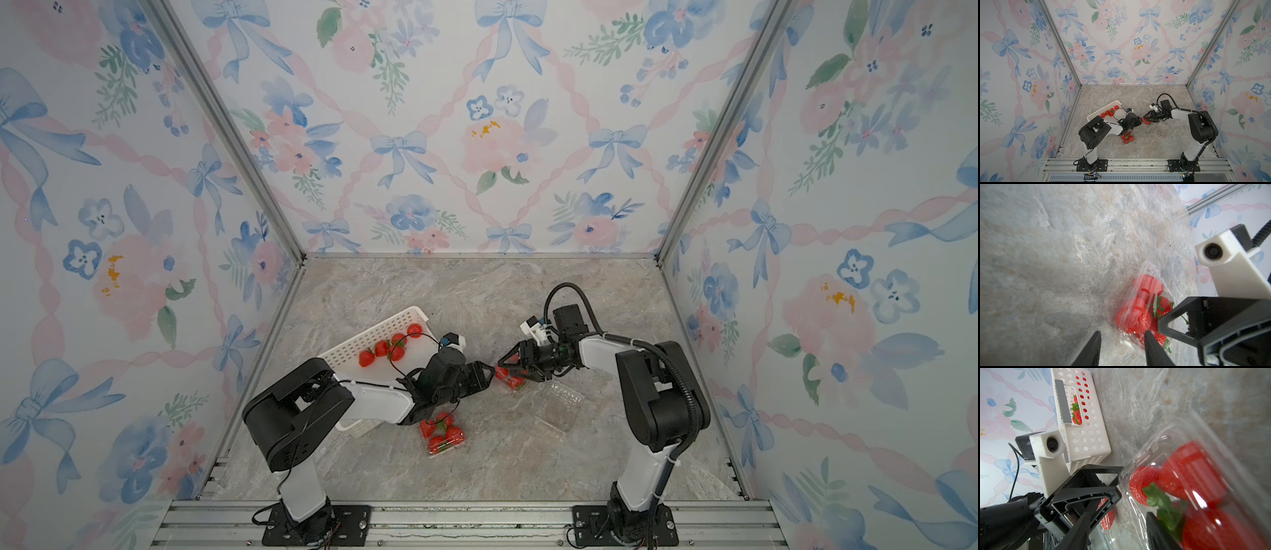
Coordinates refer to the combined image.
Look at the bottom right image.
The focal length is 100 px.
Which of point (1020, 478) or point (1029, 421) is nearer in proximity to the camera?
point (1029, 421)

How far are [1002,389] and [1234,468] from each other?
775mm

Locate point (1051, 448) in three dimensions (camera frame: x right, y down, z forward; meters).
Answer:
(-0.099, -0.013, 0.132)

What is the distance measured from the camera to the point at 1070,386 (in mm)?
200

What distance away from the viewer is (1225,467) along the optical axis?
77 millimetres

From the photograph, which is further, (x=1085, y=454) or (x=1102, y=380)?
(x=1102, y=380)

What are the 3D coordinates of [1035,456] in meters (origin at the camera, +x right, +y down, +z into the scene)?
(-0.112, -0.002, 0.123)

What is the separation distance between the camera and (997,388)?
42.0 centimetres

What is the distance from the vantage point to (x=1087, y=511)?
0.143 meters

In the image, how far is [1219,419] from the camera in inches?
2.96

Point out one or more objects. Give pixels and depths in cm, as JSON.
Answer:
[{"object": "white perforated basket", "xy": [1083, 436], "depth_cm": 19.0}]

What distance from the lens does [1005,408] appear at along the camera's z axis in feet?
1.480

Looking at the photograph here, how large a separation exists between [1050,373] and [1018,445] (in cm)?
59.9

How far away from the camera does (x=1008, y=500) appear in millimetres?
573

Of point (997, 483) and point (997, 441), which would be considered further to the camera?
point (997, 483)

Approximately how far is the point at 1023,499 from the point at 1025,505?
0.208ft

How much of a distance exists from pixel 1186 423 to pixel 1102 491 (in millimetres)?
105

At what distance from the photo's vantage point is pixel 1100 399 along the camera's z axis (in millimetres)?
229
